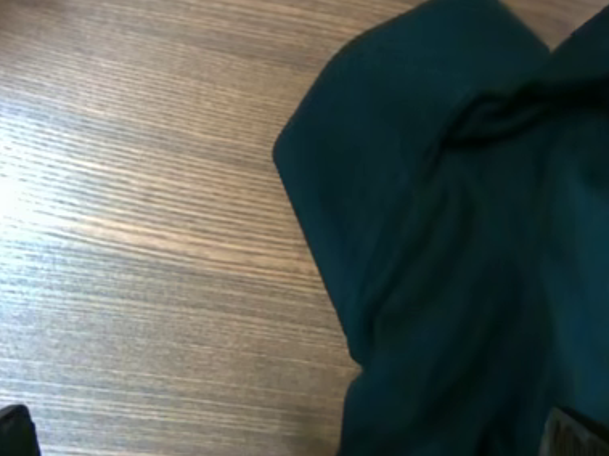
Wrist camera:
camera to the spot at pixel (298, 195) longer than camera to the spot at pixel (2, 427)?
yes
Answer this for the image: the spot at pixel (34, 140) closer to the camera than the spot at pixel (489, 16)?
yes
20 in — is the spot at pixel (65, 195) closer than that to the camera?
yes
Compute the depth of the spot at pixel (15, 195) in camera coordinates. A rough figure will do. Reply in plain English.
In camera coordinates, the spot at pixel (15, 195) has a depth of 9 in.
